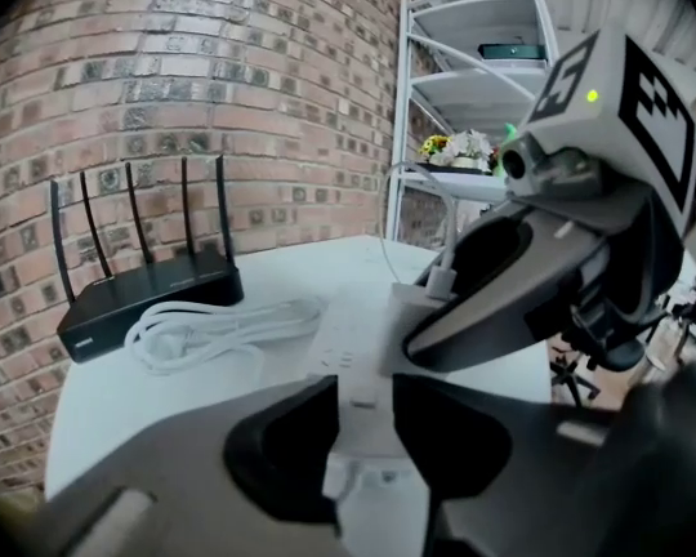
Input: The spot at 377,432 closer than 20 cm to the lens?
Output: Yes.
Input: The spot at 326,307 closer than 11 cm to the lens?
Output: No.
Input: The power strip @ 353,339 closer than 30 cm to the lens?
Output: Yes.
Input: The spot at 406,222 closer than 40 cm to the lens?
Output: No.
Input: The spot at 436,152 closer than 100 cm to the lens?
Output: Yes.
